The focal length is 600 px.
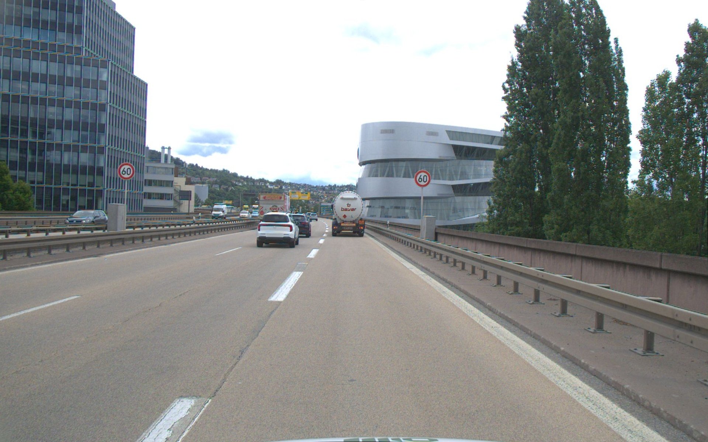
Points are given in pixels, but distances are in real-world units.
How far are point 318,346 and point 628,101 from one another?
34148 millimetres

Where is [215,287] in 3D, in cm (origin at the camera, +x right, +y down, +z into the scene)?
(-314, 145, 1293)

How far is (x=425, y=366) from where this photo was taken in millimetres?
6255

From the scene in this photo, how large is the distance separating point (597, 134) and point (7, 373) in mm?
35087

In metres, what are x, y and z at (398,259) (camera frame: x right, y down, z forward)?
(1.48, 1.55, 22.90)

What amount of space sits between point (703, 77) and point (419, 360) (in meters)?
25.4

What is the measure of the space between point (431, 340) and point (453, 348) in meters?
0.58

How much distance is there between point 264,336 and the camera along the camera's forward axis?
775 cm

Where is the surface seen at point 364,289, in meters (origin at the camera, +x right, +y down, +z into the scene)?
(0.11, 1.51, 13.00)

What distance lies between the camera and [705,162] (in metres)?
27.3

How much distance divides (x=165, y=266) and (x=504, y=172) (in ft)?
119

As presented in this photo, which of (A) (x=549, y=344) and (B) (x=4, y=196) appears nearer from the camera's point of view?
(A) (x=549, y=344)

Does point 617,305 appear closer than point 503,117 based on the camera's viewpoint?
Yes

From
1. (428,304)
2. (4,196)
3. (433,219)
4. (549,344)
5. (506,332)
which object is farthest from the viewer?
(4,196)

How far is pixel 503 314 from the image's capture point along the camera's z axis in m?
9.80

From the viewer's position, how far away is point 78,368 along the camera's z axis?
593 centimetres

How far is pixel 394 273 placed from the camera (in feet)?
55.8

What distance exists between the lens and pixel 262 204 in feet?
194

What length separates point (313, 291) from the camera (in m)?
12.5

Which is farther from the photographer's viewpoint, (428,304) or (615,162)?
(615,162)

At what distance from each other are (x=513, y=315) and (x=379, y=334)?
252 cm

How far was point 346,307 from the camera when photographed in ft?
34.2

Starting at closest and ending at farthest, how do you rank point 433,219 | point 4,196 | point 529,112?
point 433,219 < point 529,112 < point 4,196
